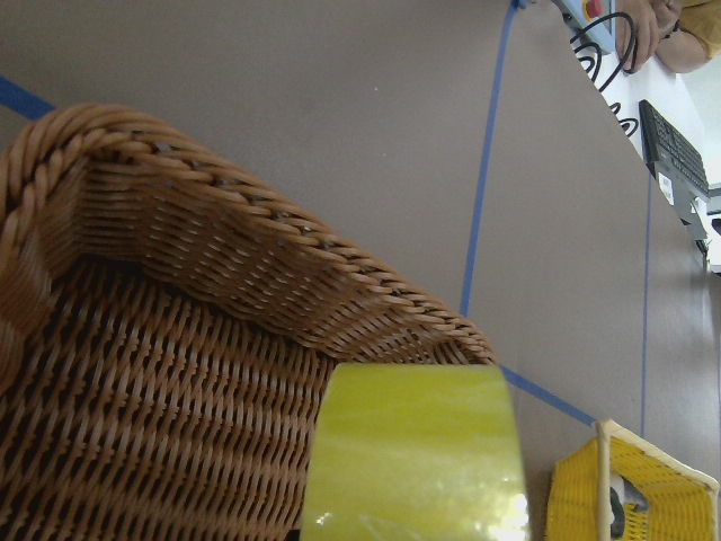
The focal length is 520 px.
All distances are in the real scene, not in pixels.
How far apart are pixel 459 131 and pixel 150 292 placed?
0.281m

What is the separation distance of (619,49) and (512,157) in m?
0.724

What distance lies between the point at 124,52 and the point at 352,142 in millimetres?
137

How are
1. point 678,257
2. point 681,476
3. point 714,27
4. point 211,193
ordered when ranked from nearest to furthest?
point 211,193 < point 681,476 < point 678,257 < point 714,27

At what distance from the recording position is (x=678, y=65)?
1.332m

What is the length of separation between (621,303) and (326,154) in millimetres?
473

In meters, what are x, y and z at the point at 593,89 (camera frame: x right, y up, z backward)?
(0.279, 0.220, -0.627)

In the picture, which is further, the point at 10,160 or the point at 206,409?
the point at 206,409

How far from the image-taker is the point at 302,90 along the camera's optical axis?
29.8cm

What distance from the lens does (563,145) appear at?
0.549 m

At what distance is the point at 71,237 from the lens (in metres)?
0.182

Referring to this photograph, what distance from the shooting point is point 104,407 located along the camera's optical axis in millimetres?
196

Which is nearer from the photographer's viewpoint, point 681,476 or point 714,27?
point 681,476

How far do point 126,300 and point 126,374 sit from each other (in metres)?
0.029

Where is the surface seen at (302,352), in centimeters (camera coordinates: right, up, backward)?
(-2.9, -4.0, -26.2)

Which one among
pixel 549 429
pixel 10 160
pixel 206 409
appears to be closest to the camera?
pixel 10 160

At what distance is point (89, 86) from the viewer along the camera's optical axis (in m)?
0.214

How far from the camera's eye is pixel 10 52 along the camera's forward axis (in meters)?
0.195

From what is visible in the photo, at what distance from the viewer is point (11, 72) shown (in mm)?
195

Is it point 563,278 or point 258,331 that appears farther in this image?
point 563,278

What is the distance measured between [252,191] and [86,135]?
0.052m

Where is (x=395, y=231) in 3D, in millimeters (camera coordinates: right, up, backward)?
(23, 27, -343)

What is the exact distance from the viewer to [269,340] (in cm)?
24.8
